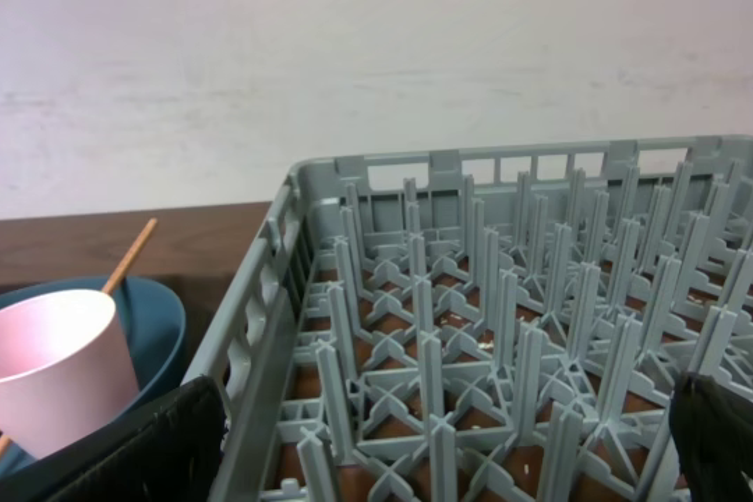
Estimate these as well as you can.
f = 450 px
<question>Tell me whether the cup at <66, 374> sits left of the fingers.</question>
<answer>yep</answer>
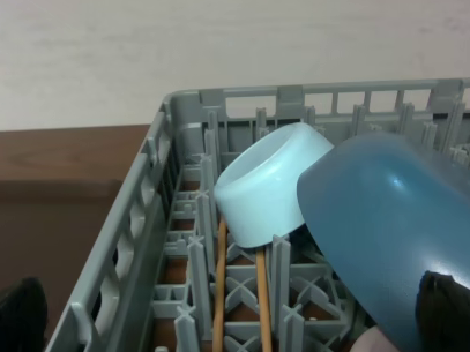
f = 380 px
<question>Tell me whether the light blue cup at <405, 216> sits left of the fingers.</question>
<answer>nope</answer>
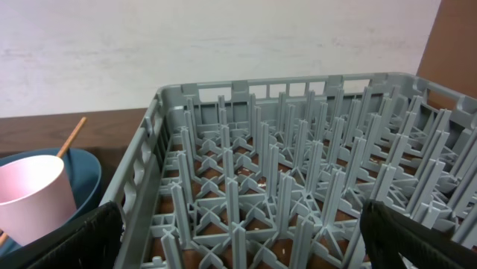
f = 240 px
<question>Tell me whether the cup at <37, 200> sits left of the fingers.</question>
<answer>yep</answer>
